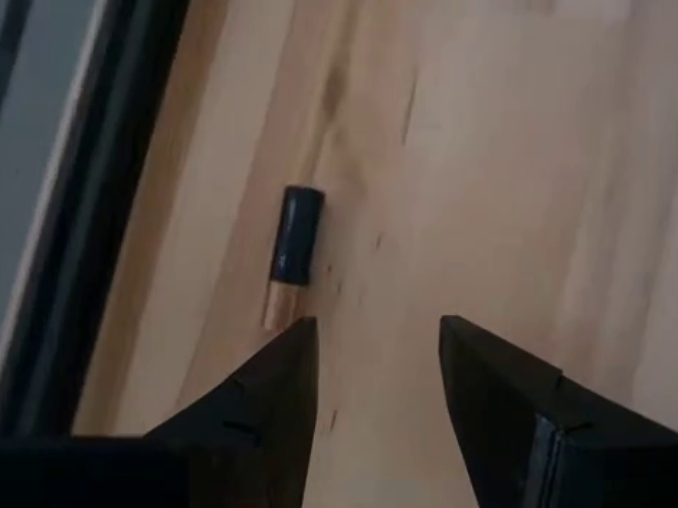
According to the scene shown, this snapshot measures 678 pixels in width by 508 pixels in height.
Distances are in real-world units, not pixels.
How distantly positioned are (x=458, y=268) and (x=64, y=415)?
0.490 feet

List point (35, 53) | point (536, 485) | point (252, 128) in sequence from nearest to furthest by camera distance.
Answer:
point (536, 485) < point (252, 128) < point (35, 53)

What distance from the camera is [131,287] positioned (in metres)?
0.169

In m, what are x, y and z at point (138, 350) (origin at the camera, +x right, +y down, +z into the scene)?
(-0.072, 0.035, 0.166)

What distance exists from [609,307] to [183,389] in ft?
0.469

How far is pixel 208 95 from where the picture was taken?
17.1 cm

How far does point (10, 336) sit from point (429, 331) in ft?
0.467

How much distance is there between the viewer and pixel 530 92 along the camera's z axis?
15.4 cm

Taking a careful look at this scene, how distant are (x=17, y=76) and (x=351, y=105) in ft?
4.805

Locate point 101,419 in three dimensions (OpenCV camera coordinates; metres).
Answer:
(-0.086, 0.060, 0.166)

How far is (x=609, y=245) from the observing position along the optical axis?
146 millimetres

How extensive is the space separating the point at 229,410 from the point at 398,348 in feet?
0.318

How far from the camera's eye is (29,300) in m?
0.155

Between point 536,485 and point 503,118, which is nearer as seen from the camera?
point 536,485

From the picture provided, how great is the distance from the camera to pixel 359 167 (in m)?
0.160

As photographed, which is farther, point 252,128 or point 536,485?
point 252,128

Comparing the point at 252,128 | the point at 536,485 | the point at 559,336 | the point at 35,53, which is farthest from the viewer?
the point at 35,53

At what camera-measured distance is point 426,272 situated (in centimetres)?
15.4

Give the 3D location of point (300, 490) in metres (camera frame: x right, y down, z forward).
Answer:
(-0.007, 0.042, 0.083)

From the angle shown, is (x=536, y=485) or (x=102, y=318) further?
(x=102, y=318)

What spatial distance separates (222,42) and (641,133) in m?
0.146

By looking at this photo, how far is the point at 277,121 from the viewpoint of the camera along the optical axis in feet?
0.545

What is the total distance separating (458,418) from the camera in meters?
0.092
